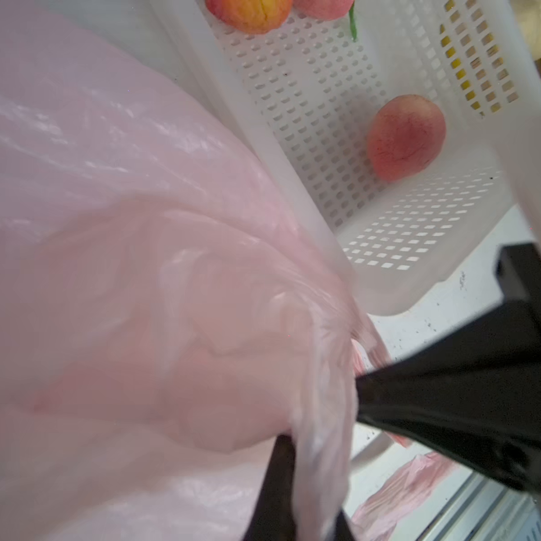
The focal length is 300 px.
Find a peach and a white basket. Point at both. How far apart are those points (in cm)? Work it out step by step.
Peach: pixel (409, 128), depth: about 25.7 cm
White basket: pixel (298, 87), depth: about 28.2 cm
Difference in the image plane: about 10.4 cm
Depth difference = 28.2 - 25.7 = 2.5 cm
Distance = sqrt(difference in the image plane^2 + depth difference^2) = sqrt(10.4^2 + 2.5^2) = 10.7 cm
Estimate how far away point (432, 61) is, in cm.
30.6
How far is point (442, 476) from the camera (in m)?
0.316
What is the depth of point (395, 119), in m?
0.261
